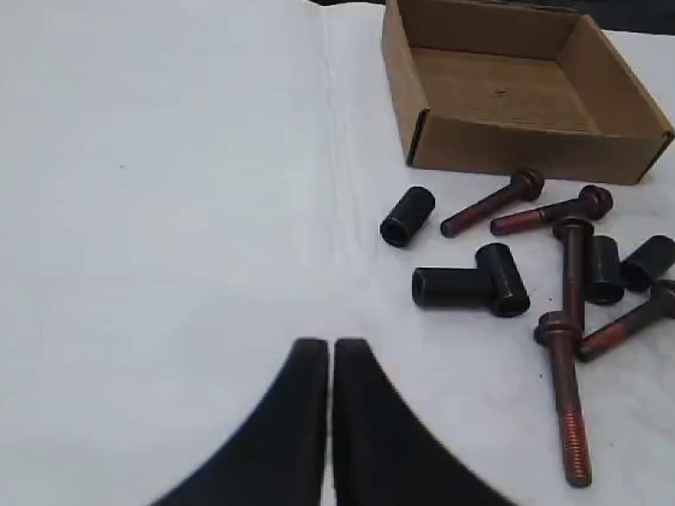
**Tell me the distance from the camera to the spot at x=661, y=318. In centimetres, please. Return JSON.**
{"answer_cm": 29.9}

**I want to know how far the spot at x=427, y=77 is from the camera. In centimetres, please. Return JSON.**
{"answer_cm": 42.2}

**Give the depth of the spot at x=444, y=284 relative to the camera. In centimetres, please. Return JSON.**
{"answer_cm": 27.5}

